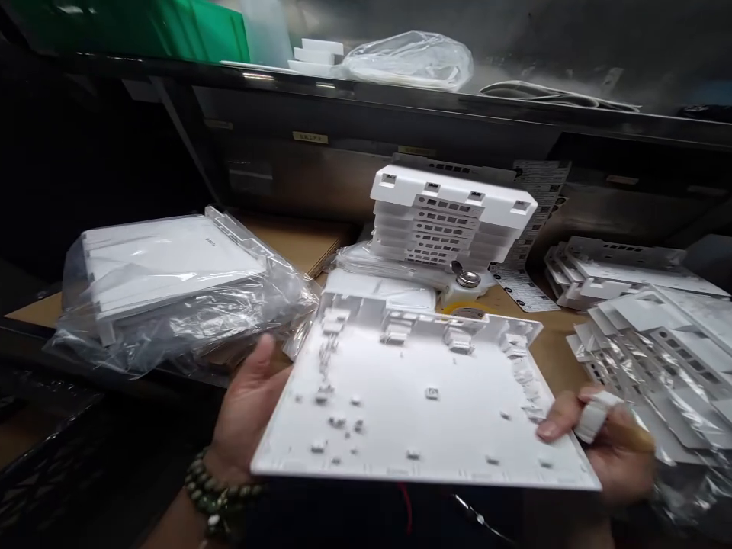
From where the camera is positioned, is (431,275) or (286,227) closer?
(431,275)

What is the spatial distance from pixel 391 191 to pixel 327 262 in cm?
26.1

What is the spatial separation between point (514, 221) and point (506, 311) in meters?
0.255

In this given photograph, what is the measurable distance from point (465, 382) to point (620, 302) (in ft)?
0.994

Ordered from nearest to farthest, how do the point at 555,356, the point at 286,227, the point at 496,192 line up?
the point at 496,192 → the point at 555,356 → the point at 286,227

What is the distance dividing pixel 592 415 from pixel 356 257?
44.2cm

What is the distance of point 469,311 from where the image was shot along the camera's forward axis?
0.408 metres

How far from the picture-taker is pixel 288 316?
1.221ft

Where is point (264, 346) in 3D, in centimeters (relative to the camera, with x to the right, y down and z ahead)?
(-8.8, 8.4, 21.9)

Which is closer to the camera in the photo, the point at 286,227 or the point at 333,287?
the point at 333,287

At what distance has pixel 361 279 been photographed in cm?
50.0

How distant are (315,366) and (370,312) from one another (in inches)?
2.99

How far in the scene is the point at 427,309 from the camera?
0.426 meters

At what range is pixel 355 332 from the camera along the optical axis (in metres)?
0.236

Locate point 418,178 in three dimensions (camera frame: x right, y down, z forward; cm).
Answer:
(7.5, -17.8, 33.2)

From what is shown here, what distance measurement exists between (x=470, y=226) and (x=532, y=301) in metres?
0.301

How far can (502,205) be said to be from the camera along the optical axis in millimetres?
311

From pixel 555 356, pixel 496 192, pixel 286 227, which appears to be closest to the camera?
pixel 496 192

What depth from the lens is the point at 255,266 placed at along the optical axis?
0.924 ft

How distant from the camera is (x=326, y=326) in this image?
229mm

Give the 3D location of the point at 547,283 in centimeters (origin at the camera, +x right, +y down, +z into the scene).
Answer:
(43.1, 2.9, 52.8)

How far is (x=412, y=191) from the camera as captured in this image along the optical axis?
333 millimetres

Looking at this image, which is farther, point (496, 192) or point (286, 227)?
point (286, 227)
